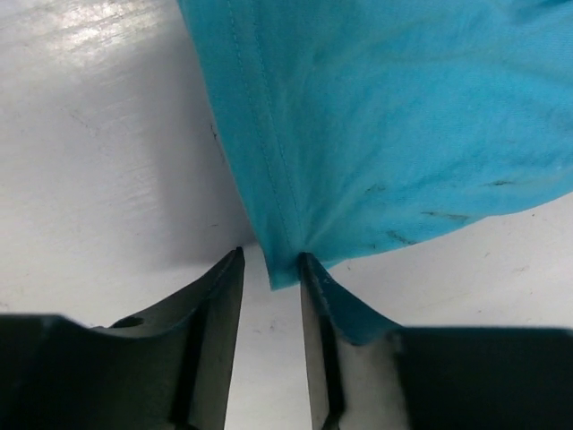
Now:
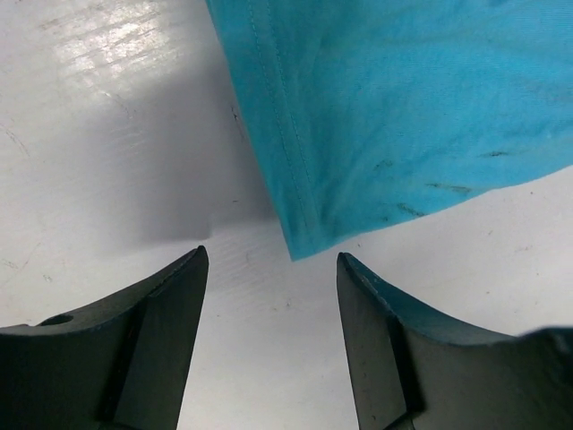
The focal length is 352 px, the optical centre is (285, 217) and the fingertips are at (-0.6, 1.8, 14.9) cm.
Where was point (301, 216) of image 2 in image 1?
[286, 247]
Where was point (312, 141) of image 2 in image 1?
[301, 166]
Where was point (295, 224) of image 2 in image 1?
[279, 256]
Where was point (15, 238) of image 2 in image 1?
out of view
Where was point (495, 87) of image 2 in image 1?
[504, 111]
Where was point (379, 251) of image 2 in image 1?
[367, 274]
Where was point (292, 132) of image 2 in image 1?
[278, 157]
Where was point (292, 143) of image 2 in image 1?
[278, 169]
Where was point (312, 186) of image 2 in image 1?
[300, 215]
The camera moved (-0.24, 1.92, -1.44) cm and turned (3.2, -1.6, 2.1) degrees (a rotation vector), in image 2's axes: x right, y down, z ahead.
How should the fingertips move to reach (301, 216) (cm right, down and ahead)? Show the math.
Same point in image 1: (286, 247)
Lens distortion: small
Corrected for the turn = (286, 247) rotated by (-3.2, 1.6, -2.1) degrees = (297, 267)
Parallax in y = 267 - 216 = 51 px
Pixels from centre = 267 - 217 = 50 px
Depth = (focal length * move down - pixels from centre * move ahead) / parallax = (352 * 1.92 - 50 * (-1.44)) / 51 = (675.84 - (-72)) / 51 = 747.84 / 51 = 14.7 cm
Right of the camera = (x - centre x) * depth / focal length = (301 - 285) * 14.7 / 352 = 0.7 cm
Down from the camera = (y - centre y) * depth / focal length = (216 - 217) * 14.7 / 352 = 0.0 cm
From the fingertips = (right, down, depth) - fingertips = (0.7, 0.0, 14.7) - (-0.6, 1.8, 14.9) = (1.3, -1.8, -0.2) cm
Between the fingers? maybe
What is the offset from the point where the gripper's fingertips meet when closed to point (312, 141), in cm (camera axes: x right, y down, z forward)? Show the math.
Same point in image 1: (301, 166)
Lens distortion: small
Corrected for the turn = (301, 166) rotated by (-3.2, 1.6, -2.1) degrees = (309, 185)
Parallax in y = 185 - 141 = 44 px
Pixels from centre = 185 - 217 = -32 px
Depth = (focal length * move down - pixels from centre * move ahead) / parallax = (352 * 1.92 - (-32) * (-1.44)) / 44 = (675.84 - 46.08) / 44 = 629.76 / 44 = 14.3 cm
Right of the camera = (x - centre x) * depth / focal length = (312 - 285) * 14.3 / 352 = 1.1 cm
Down from the camera = (y - centre y) * depth / focal length = (141 - 217) * 14.3 / 352 = -3.1 cm
From the fingertips = (right, down, depth) - fingertips = (1.1, -3.1, 14.3) - (-0.6, 1.8, 14.9) = (1.7, -4.9, -0.6) cm
Between the fingers? no
